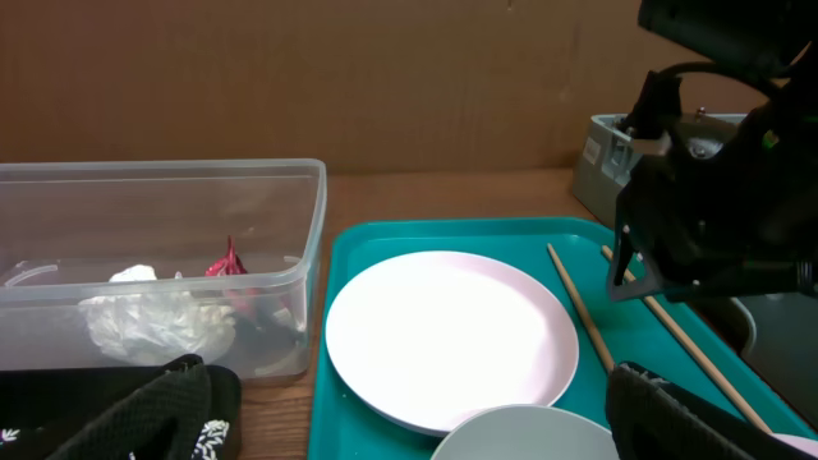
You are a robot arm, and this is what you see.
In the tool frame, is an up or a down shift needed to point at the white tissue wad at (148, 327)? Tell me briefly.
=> It's down in the gripper's frame.
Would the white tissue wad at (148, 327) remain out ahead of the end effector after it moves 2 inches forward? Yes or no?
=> Yes
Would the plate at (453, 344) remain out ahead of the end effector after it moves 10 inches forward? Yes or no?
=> No
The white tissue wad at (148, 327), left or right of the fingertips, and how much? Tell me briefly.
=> Approximately 6.1 inches to the left.
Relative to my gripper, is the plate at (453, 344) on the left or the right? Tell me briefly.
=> Right, that's it.
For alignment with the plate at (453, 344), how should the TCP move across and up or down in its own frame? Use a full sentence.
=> The gripper should go 1.3 inches to the right and 5.7 inches down.
